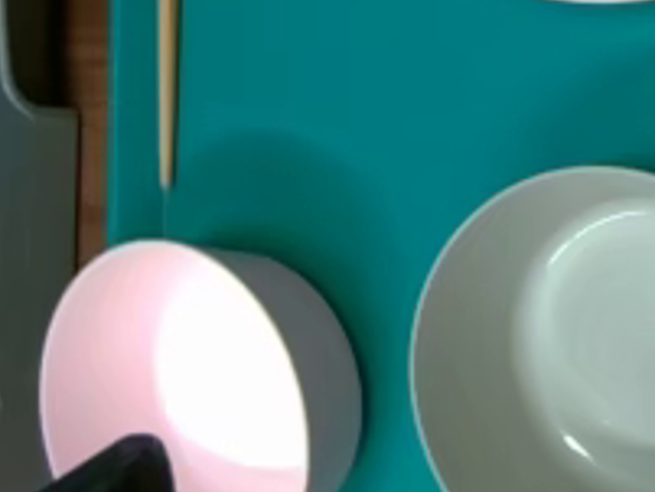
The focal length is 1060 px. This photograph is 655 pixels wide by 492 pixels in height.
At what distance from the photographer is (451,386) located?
32.1 centimetres

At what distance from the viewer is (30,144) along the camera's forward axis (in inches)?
17.59

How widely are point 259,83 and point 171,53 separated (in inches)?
1.67

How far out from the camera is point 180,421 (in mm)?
421

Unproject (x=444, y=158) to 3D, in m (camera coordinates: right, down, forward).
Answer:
(0.039, -0.029, 0.353)

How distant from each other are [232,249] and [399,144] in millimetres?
85

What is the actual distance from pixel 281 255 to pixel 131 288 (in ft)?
0.17

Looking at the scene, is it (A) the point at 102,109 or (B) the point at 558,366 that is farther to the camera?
(A) the point at 102,109

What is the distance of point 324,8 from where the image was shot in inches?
14.77

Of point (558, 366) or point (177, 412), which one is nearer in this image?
point (558, 366)

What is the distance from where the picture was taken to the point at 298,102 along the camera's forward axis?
0.39m

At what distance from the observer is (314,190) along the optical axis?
0.39 meters

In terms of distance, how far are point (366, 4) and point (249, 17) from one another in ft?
0.17

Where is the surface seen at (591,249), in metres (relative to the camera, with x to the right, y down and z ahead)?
(0.079, 0.001, 0.313)

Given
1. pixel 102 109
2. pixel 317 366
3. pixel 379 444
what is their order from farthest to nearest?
1. pixel 102 109
2. pixel 379 444
3. pixel 317 366

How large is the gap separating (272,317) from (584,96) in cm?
12.1

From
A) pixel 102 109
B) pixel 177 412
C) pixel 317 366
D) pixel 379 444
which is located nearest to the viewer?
pixel 317 366

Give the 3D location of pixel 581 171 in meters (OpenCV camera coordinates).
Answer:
(0.070, -0.020, 0.288)

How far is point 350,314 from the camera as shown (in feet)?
1.26

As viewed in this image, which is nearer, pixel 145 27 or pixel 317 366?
pixel 317 366

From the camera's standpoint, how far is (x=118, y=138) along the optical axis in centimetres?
42.9

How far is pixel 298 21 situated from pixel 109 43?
0.317ft

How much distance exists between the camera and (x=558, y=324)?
0.32 metres
